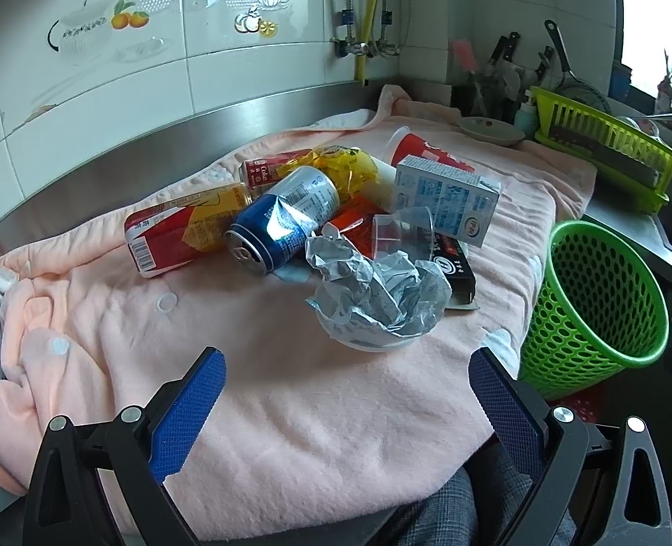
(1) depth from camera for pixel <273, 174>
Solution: 35.5 cm
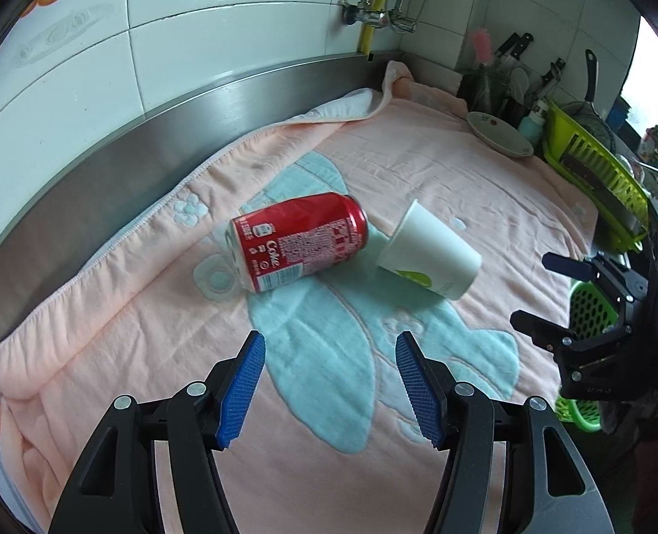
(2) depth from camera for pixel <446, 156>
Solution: 40.0 cm
